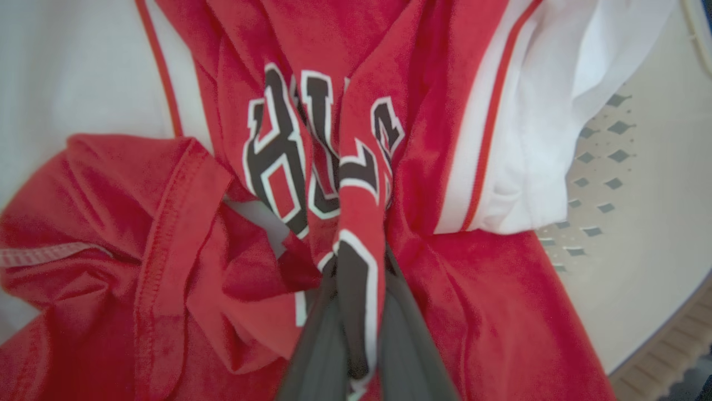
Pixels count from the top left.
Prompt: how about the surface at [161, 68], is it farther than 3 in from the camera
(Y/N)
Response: Y

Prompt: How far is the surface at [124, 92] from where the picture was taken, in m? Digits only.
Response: 0.111

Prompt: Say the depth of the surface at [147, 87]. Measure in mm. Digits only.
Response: 111

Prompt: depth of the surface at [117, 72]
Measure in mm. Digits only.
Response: 109

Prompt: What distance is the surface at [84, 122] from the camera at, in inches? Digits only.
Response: 4.3

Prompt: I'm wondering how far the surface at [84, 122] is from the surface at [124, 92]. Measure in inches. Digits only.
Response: 0.9

